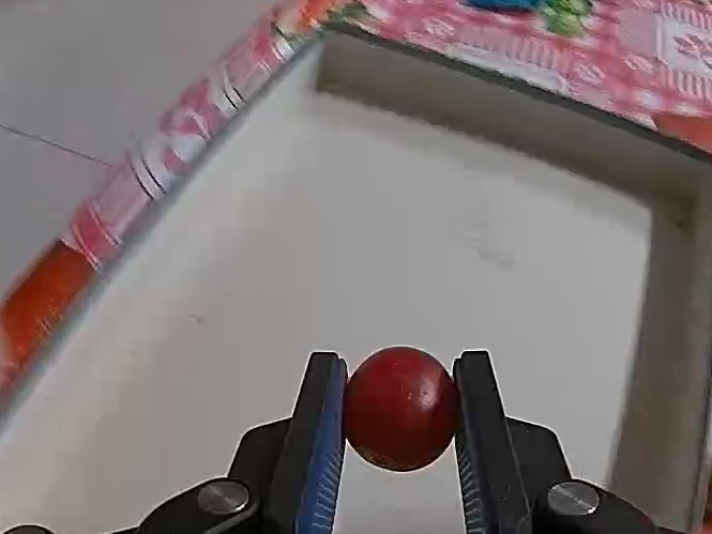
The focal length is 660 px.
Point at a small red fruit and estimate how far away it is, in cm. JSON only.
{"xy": [399, 407], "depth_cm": 10.9}
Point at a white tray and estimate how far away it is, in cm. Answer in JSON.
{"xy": [394, 241], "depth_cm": 27.8}
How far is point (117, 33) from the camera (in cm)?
131.9
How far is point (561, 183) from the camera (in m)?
0.310
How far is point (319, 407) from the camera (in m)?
0.101
